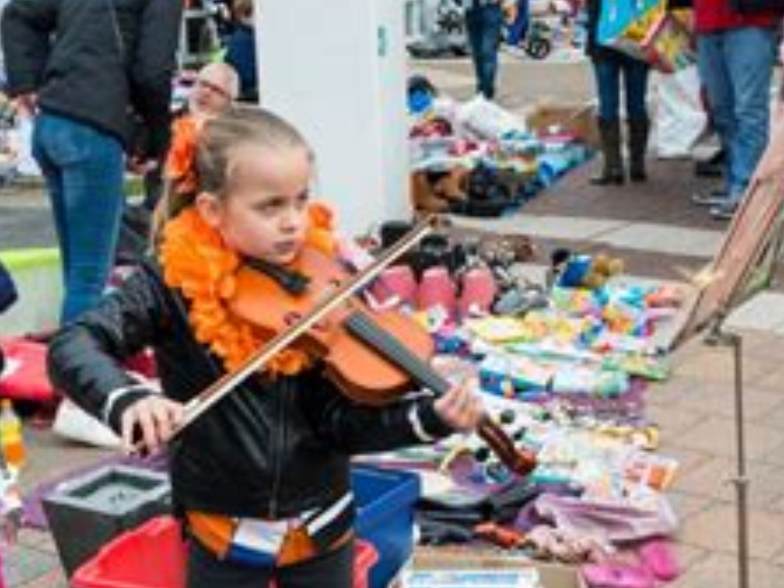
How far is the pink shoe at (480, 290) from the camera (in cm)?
761.3
